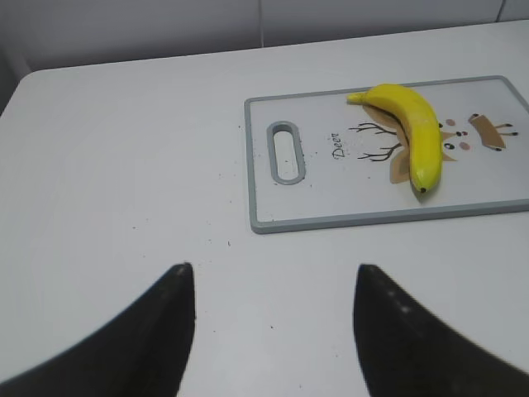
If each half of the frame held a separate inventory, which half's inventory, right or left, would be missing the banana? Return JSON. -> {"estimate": "left"}
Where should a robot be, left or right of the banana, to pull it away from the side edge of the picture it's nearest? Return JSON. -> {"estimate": "left"}
